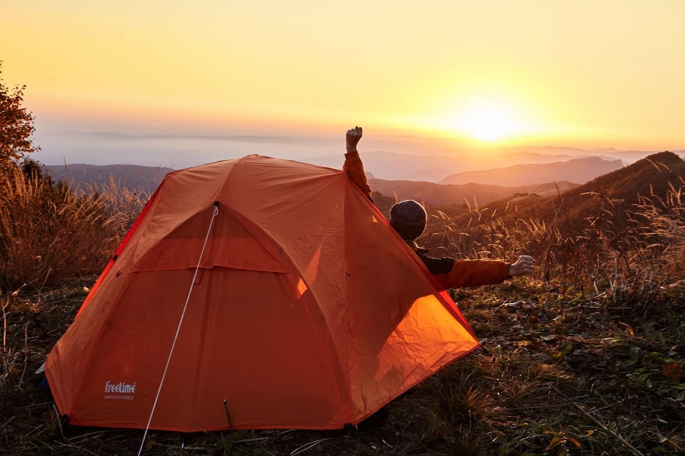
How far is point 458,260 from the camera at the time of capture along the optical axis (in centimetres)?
409

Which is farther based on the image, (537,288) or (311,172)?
(537,288)

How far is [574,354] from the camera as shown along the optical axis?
3938mm

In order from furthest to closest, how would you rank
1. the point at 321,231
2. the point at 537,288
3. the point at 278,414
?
1. the point at 537,288
2. the point at 321,231
3. the point at 278,414

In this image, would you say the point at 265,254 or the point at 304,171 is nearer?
the point at 265,254

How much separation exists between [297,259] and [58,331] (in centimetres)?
344

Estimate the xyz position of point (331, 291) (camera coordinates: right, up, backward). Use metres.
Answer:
(-0.09, -0.51, -3.42)

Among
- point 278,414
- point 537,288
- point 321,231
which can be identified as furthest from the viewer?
point 537,288

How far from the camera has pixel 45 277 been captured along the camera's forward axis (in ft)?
21.2

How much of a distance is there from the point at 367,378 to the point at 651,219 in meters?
5.03

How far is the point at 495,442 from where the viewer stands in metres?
2.92

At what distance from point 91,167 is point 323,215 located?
8.55 metres

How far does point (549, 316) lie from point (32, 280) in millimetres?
6986

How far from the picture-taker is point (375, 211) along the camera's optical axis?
4.13 metres

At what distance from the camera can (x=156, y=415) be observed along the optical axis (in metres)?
3.07

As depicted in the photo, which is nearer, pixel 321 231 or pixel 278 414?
pixel 278 414

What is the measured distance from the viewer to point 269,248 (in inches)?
133

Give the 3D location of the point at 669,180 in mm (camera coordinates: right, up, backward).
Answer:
(16651, 2429, -21906)

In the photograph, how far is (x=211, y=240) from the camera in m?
3.42

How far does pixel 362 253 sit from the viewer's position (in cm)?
381

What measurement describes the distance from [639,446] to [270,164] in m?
3.57

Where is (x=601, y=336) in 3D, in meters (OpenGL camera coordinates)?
(2.46, -1.04, -4.09)

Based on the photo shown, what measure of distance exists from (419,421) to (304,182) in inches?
86.3
